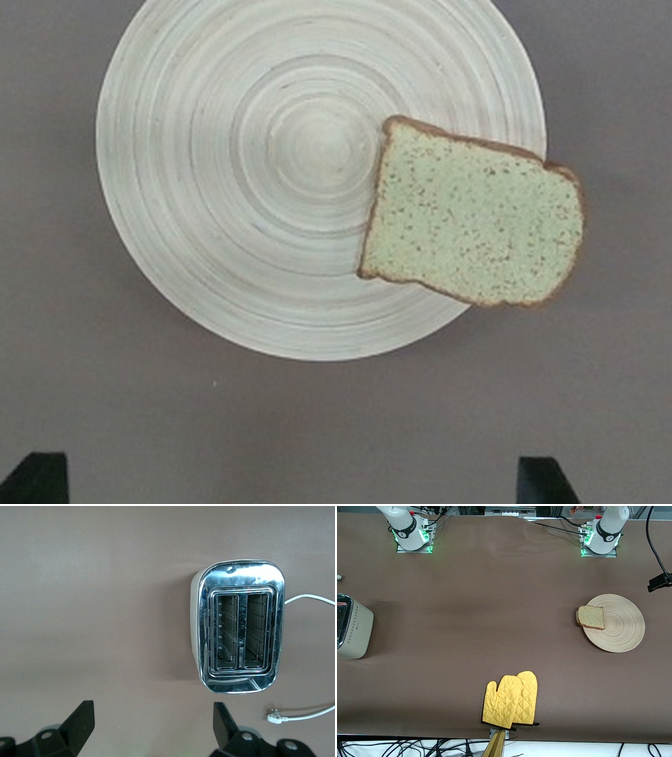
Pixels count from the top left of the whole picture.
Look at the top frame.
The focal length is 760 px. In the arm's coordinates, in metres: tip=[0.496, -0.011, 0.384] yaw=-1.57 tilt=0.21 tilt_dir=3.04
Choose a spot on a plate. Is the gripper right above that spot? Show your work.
Plate: pixel (252, 134)
Spot straight below the gripper: (341, 109)
Gap right in the picture ≈ -0.064 m
Gap up in the picture ≈ -0.016 m
Picture right, in the arm's axes = (cos(yaw), sin(yaw)) = (cos(-1.57), sin(-1.57)) = (0.001, -1.000)
Picture up, in the arm's axes = (-sin(yaw), cos(yaw)) = (1.000, 0.001)
Move = gap right · picture right + gap up · picture up = -0.064 · (0.001, -1.000) + (-0.016) · (1.000, 0.001) = (-0.016, 0.064) m
Goal = tip + move = (0.496, -0.011) + (-0.016, 0.064) = (0.480, 0.053) m
Length of the move = √((-0.016)² + 0.064²) = 0.066 m
Lined up (within 0.02 m)? 0.066 ≥ 0.02, so no
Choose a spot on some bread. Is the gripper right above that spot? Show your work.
Bread: pixel (475, 238)
Spot straight below the gripper: (341, 109)
Gap right in the picture ≈ 0.089 m
Gap up in the picture ≈ -0.080 m
Picture right, in the arm's axes = (cos(yaw), sin(yaw)) = (cos(-1.57), sin(-1.57)) = (0.001, -1.000)
Picture up, in the arm's axes = (-sin(yaw), cos(yaw)) = (1.000, 0.001)
Move = gap right · picture right + gap up · picture up = 0.089 · (0.001, -1.000) + (-0.080) · (1.000, 0.001) = (-0.080, -0.089) m
Goal = tip + move = (0.496, -0.011) + (-0.080, -0.089) = (0.416, -0.100) m
Length of the move = √((-0.080)² + (-0.089)²) = 0.120 m
Lined up (within 0.02 m)? 0.120 ≥ 0.02, so no
